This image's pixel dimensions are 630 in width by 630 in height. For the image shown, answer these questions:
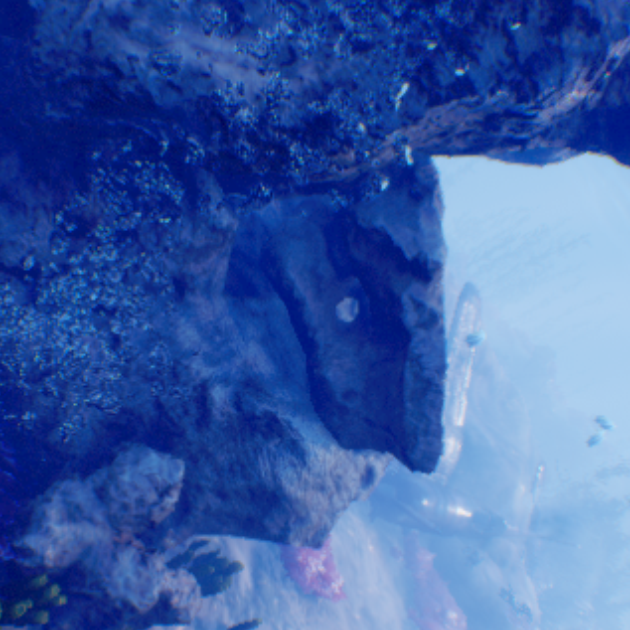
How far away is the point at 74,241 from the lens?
6444 millimetres

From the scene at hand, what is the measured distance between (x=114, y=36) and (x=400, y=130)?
246cm

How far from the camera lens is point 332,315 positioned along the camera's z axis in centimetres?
827

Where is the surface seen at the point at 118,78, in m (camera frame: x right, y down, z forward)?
(-1.63, -1.88, 5.39)

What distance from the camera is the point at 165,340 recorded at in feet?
22.6

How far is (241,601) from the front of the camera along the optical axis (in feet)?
30.3

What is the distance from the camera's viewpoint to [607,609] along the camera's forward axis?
27283mm

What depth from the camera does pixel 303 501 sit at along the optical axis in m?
7.39

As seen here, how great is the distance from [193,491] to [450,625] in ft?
40.1

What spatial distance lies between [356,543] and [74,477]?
33.7 feet

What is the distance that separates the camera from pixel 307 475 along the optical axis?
283 inches

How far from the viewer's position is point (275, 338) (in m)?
7.75

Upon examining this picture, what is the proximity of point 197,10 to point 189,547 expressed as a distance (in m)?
6.14

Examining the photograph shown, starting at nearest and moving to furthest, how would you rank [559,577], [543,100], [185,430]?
[543,100] → [185,430] → [559,577]

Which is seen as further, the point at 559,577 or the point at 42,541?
the point at 559,577

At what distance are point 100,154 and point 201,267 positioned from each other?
60.1 inches

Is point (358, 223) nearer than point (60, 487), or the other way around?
point (60, 487)

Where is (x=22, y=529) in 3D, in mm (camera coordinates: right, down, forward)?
(-2658, 1957, 5382)

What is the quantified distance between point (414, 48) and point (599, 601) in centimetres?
2858

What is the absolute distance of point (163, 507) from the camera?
20.5 feet

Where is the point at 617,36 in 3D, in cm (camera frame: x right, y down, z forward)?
(244, -221, 576)

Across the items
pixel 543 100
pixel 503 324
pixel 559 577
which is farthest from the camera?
pixel 503 324
